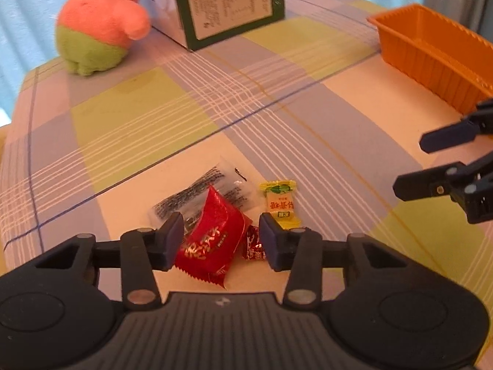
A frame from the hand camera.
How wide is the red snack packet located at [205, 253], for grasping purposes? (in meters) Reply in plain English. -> Approximately 0.032m.
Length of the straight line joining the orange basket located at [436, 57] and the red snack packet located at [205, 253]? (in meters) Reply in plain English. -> Straight line: 0.336m.
